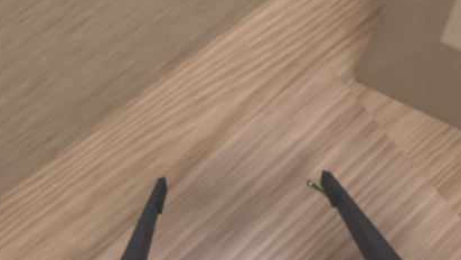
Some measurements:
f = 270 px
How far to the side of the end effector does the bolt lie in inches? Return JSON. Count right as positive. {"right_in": 2}
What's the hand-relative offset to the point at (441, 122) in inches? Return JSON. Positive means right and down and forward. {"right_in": 6, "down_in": -1, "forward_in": 2}
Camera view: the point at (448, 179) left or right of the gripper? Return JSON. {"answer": "right"}
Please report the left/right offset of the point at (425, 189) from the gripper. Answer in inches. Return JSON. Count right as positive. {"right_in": 5}
